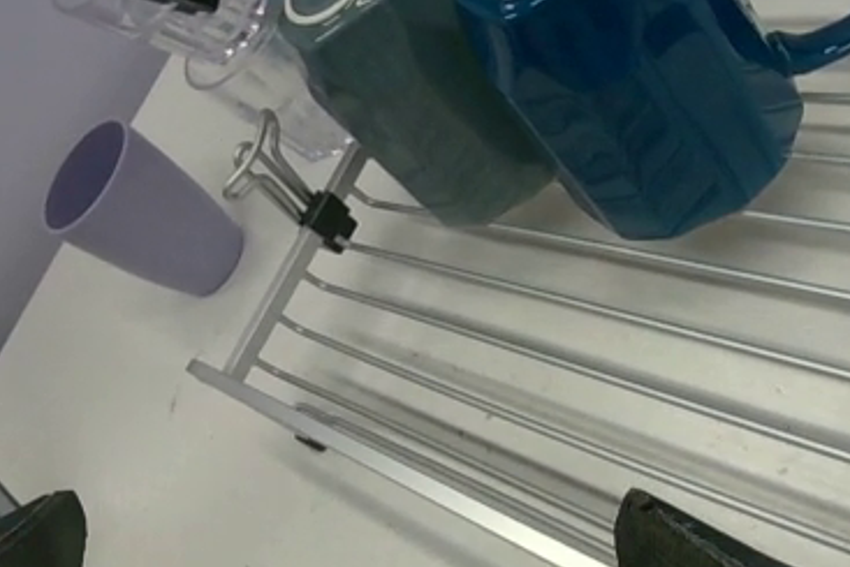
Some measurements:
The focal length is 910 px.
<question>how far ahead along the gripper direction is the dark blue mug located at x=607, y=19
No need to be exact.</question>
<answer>Approx. 16 cm</answer>
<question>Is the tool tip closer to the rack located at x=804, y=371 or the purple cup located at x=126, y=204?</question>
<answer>The rack</answer>
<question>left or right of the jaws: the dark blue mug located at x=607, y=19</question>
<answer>Right</answer>
